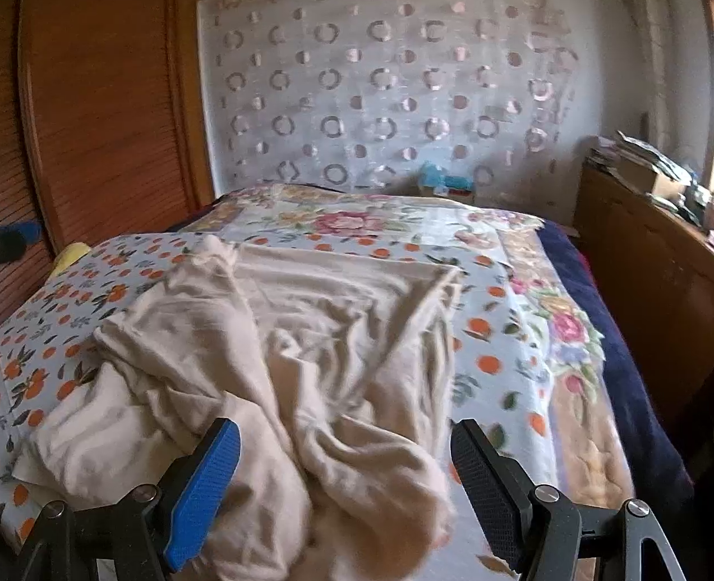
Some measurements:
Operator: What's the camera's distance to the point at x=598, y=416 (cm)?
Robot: 50.5 cm
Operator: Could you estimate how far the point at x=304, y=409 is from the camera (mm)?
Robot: 201 mm
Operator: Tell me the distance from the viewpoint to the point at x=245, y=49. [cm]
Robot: 171.9 cm
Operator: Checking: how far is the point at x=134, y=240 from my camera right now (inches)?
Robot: 20.2 in
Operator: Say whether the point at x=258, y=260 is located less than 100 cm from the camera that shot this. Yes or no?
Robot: Yes
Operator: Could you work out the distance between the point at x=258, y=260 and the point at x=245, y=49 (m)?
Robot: 2.077 m
